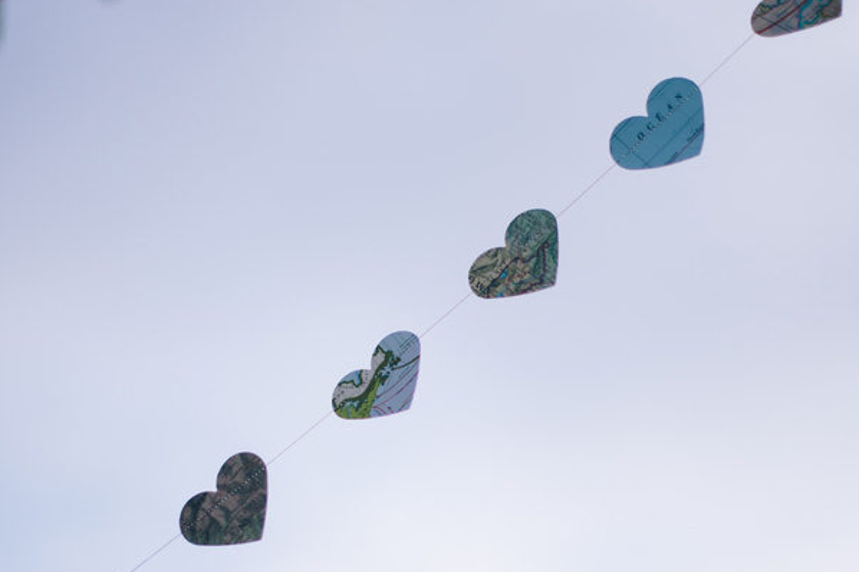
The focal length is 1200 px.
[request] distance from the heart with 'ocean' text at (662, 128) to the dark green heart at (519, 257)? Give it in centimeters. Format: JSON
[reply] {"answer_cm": 8.6}
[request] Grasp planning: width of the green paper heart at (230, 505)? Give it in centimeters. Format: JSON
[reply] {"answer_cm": 4.9}
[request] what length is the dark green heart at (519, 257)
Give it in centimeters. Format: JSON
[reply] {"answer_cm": 5.0}
